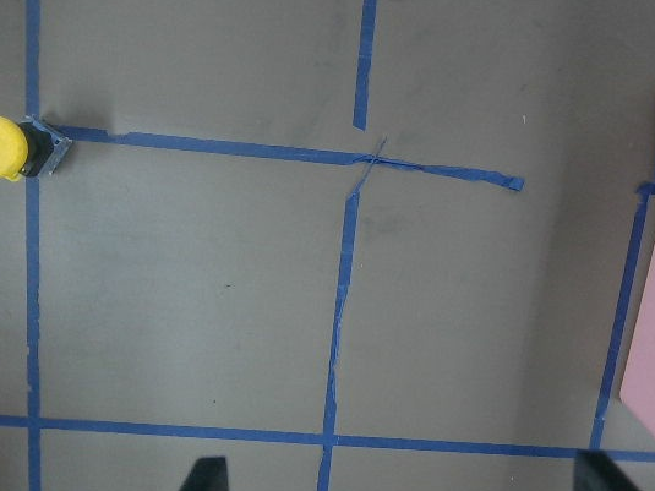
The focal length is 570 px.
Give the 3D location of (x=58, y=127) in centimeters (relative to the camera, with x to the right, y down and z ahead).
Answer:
(-20.2, -8.8, 43.9)

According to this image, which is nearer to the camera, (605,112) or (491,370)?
(605,112)

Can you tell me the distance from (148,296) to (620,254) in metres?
0.386

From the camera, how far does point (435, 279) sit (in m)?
0.461

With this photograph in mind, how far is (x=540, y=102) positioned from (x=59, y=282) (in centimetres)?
40.3

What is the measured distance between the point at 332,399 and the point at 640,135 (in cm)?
33.0

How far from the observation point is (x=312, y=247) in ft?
1.494

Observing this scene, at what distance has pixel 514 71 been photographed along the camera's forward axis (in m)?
0.433

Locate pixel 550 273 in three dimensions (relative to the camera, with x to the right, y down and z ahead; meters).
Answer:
(0.184, 0.023, 0.461)

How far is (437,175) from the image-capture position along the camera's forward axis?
446 mm

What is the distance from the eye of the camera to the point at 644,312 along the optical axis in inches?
17.97

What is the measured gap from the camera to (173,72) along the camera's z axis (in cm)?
43.2

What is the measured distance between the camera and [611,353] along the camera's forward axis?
0.474m

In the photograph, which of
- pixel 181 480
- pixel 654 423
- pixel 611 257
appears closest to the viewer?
pixel 654 423

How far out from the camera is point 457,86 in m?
0.435

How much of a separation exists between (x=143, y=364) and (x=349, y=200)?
0.707 feet

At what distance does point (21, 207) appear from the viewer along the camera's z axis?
0.448m

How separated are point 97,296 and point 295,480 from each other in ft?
0.747

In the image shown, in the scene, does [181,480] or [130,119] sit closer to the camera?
[130,119]

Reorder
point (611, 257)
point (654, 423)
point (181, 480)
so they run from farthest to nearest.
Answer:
point (181, 480)
point (611, 257)
point (654, 423)

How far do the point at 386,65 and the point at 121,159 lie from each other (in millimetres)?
213

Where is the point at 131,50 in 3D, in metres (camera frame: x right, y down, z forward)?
(-0.144, -0.143, 0.429)

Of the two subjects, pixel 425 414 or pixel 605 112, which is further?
pixel 425 414
